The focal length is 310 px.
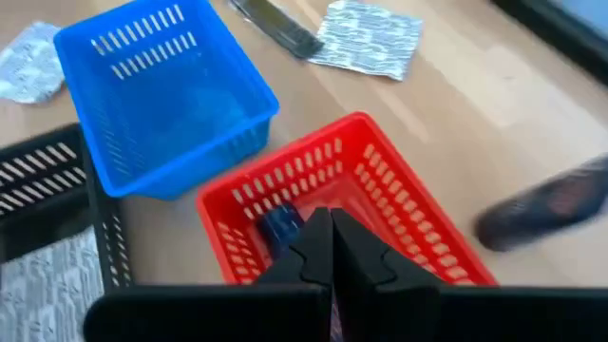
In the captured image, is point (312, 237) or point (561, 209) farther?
point (561, 209)

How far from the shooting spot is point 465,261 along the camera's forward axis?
0.155 m

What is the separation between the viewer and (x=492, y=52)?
0.900ft

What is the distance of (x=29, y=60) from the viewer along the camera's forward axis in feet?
0.964

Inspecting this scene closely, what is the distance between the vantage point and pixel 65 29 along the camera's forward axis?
23.2 cm

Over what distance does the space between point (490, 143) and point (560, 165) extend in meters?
0.050

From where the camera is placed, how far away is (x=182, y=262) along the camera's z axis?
0.689 ft

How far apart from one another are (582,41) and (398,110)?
167 mm

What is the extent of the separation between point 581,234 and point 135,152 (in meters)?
0.326

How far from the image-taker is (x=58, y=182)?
0.225m

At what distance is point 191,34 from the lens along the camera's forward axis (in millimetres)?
275

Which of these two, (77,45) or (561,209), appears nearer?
(561,209)

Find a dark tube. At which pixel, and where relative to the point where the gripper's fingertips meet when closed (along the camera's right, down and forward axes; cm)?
(550, 209), offset (10.7, 0.1, 3.5)

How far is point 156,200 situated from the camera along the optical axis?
22.9cm

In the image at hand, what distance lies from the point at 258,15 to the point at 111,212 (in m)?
0.224

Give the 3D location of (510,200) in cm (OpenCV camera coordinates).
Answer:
(12.6, 1.9, 18.5)

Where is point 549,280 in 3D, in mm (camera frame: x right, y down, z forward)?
(158, 72, 196)

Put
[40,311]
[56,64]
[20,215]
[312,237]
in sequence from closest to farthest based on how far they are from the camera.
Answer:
[312,237] → [40,311] → [20,215] → [56,64]
